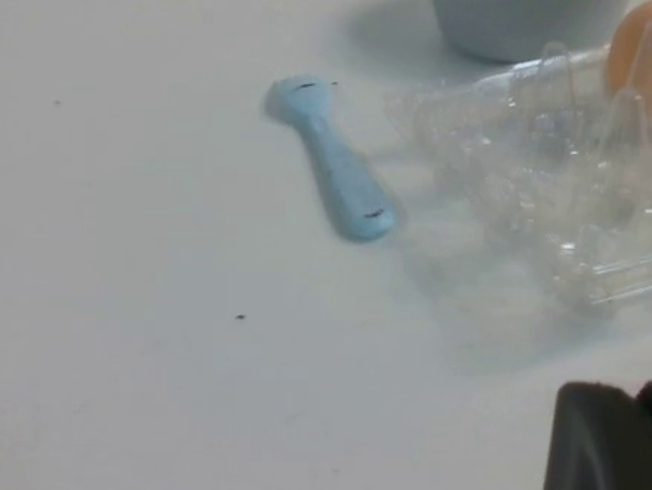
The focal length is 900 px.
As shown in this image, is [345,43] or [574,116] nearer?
[574,116]

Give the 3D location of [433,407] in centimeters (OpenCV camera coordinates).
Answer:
(3.8, 5.7, 31.9)

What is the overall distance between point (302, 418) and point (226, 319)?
0.065 metres

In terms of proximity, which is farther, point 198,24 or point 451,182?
point 198,24

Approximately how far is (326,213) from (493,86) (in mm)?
128

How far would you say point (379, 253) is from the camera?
39.3 cm

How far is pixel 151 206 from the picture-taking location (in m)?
0.440

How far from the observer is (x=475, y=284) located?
1.213ft

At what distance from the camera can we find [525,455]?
29.9cm

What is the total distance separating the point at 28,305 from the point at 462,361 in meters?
0.187

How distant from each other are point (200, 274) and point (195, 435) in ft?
0.303

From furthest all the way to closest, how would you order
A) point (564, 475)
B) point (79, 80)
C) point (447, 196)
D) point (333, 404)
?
point (79, 80), point (447, 196), point (333, 404), point (564, 475)

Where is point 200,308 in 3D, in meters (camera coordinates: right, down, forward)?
(-0.053, 0.027, 0.374)

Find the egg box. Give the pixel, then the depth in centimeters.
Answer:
[581,210], 39.4 centimeters

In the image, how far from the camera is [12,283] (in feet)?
1.311

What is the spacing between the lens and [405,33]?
1.869 feet

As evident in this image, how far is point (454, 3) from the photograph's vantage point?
0.508 metres

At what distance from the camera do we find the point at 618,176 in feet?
1.338
